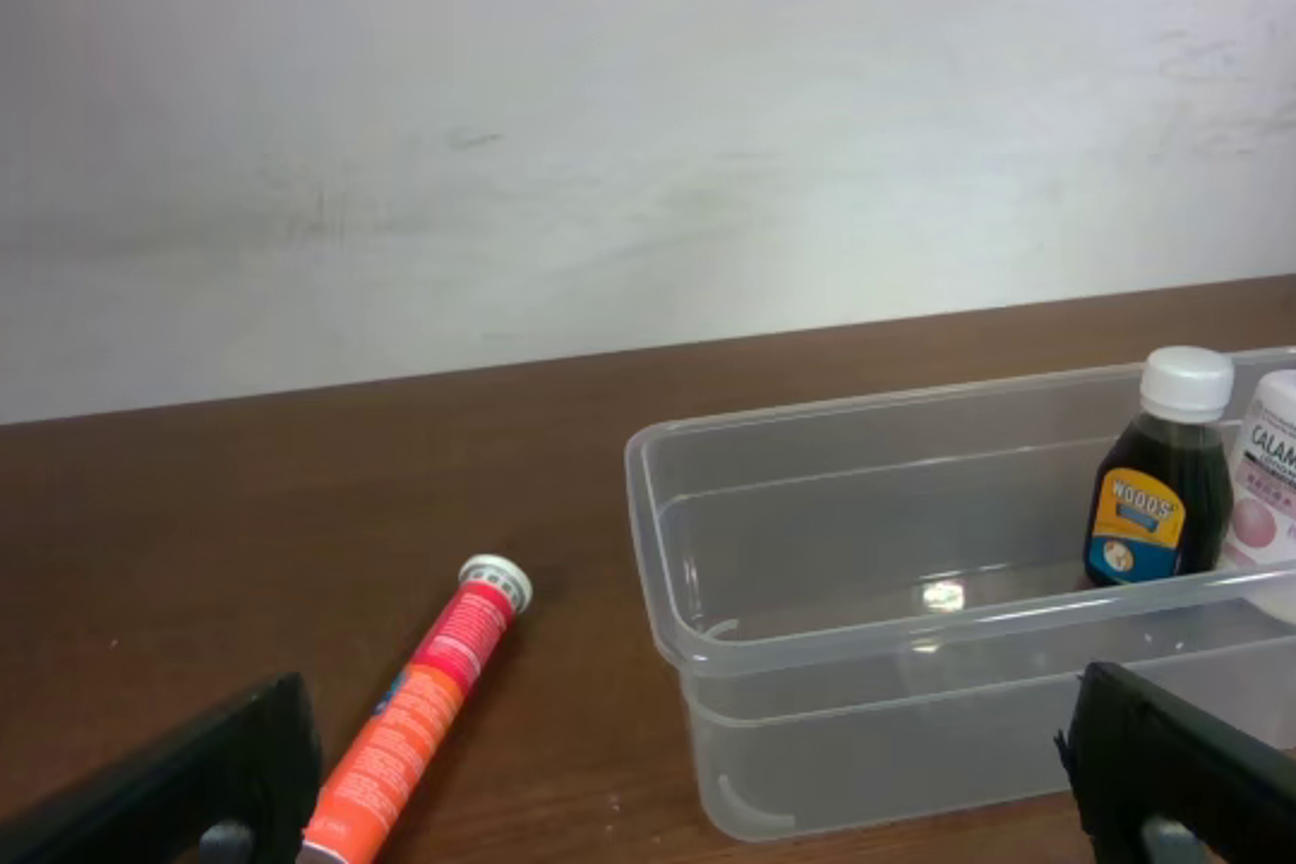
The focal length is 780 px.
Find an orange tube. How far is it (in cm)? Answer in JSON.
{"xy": [366, 793], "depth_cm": 25.9}
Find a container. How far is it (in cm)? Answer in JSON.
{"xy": [925, 565], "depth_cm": 36.6}
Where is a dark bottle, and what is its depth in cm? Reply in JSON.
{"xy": [1160, 514], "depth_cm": 31.9}
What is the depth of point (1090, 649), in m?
0.23
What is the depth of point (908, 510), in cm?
34.9
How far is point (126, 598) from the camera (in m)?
0.39
